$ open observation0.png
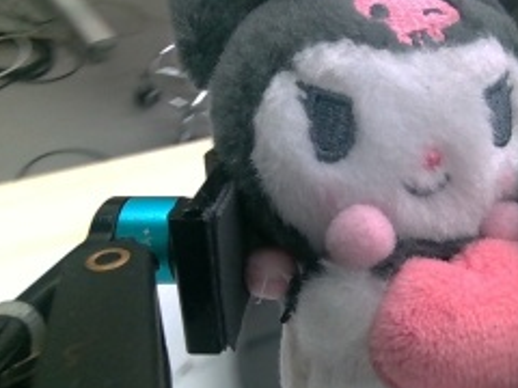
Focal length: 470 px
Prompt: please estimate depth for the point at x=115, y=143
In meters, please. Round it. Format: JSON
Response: {"value_m": 1.22}

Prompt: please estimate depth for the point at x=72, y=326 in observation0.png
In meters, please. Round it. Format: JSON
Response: {"value_m": 0.06}

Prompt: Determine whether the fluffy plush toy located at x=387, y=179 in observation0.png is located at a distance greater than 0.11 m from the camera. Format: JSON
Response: {"value": false}

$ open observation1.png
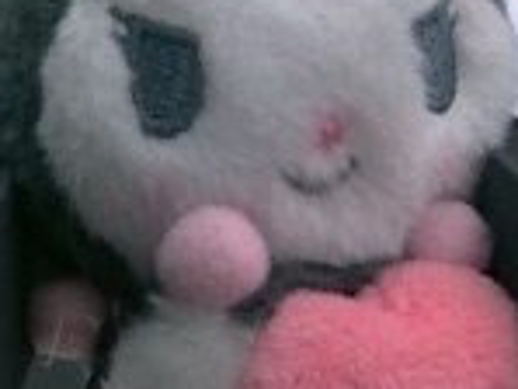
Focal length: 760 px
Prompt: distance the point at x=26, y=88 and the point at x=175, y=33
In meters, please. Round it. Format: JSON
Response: {"value_m": 0.02}

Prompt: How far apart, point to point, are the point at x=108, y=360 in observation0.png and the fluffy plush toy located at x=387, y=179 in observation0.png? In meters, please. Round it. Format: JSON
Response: {"value_m": 0.05}

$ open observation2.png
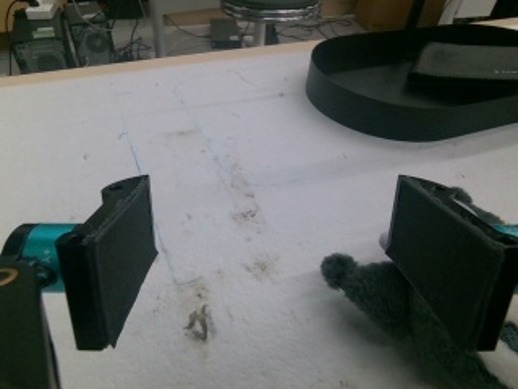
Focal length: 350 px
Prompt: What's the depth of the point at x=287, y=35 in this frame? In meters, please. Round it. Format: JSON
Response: {"value_m": 2.32}

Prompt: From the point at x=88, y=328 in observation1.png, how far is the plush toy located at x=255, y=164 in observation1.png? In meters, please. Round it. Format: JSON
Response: {"value_m": 0.03}

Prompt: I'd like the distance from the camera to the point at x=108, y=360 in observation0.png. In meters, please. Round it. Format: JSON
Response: {"value_m": 0.06}

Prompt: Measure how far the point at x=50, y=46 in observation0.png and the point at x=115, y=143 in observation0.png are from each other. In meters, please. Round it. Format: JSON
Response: {"value_m": 0.43}

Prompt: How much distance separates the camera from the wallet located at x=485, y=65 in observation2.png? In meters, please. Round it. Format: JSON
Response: {"value_m": 0.35}

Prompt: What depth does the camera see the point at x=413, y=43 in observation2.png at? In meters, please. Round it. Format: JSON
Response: {"value_m": 0.40}

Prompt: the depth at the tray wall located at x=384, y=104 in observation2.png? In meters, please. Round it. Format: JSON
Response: {"value_m": 0.27}

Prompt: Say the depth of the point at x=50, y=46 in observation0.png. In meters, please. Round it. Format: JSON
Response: {"value_m": 1.42}

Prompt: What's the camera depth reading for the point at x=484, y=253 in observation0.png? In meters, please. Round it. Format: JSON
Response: {"value_m": 0.07}

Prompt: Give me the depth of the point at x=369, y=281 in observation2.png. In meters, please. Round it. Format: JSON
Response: {"value_m": 0.16}

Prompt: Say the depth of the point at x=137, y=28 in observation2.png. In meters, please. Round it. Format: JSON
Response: {"value_m": 2.05}

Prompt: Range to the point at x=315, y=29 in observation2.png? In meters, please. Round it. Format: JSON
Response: {"value_m": 2.37}

